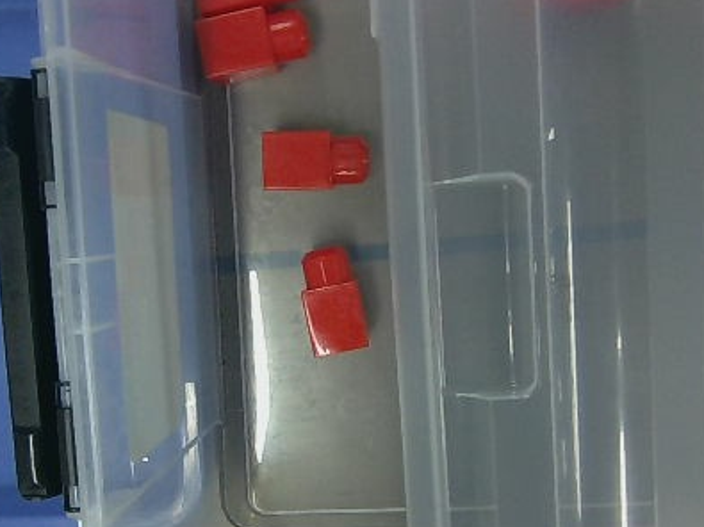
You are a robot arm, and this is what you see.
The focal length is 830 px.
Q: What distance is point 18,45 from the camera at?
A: 471mm.
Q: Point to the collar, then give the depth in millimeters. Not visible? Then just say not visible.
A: not visible
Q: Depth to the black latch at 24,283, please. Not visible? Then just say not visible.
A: 332mm.
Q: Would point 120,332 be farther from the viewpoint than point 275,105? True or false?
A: False.
